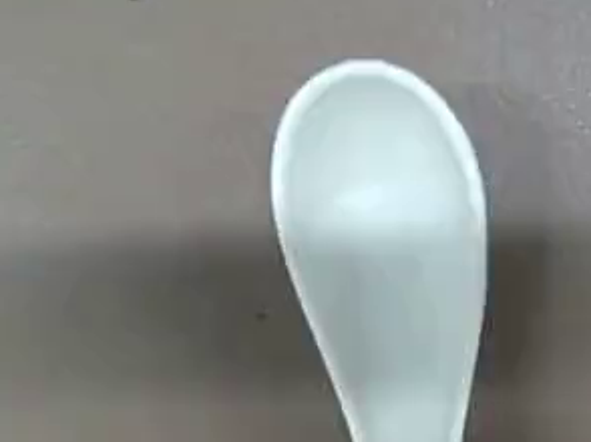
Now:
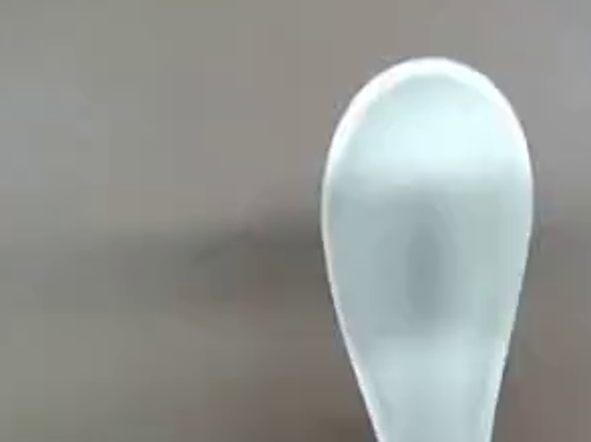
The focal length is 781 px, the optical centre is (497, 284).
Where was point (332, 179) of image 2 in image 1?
moved
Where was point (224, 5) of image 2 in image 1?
out of view
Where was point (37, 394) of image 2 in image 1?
out of view
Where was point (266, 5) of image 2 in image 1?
out of view
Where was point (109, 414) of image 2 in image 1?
out of view
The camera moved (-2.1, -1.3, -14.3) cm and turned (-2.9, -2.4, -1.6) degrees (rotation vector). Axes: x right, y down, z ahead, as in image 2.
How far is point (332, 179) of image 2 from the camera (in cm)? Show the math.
In image 1: it moved, so can't triangulate
Depth by eye ≈ 14.2 cm
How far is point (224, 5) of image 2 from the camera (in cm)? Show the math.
In image 1: out of view, so can't triangulate
Depth by eye ≈ 28.0 cm
